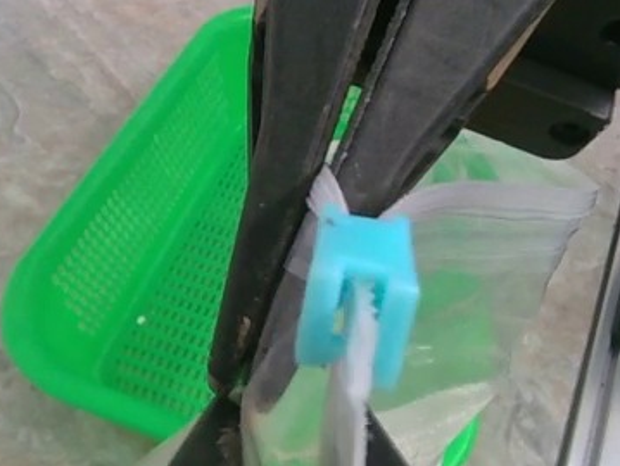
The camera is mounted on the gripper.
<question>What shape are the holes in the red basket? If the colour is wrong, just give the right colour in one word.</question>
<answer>Green</answer>
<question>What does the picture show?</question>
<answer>A black gripper holds a clear zip bag with a light-blue slider above a green plastic basket.</answer>
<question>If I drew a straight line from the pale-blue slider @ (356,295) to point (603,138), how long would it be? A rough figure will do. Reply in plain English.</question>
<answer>roughly 648 millimetres</answer>
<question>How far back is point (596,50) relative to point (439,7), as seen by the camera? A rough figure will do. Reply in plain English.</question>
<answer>by 42 millimetres</answer>
